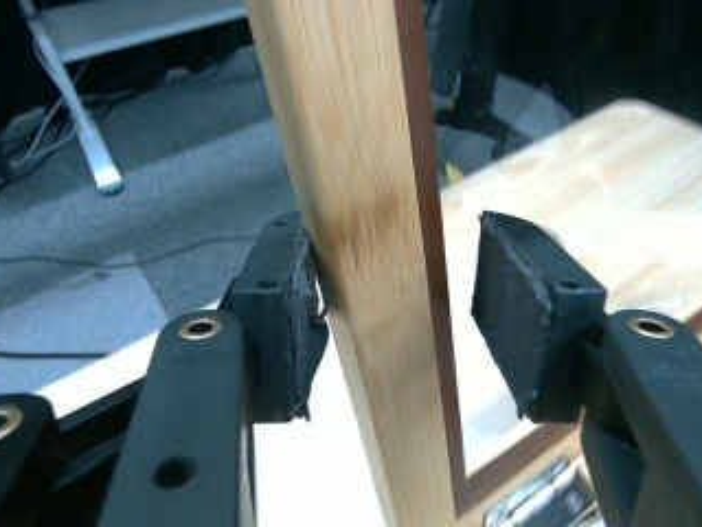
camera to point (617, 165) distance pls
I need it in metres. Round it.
The range from the camera to point (617, 165) is 0.4 m.
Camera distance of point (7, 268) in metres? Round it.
Point (7, 268) sits 1.3 m from the camera.
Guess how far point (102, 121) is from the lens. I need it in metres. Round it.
Seen from the camera, point (102, 121) lies at a depth of 1.7 m.
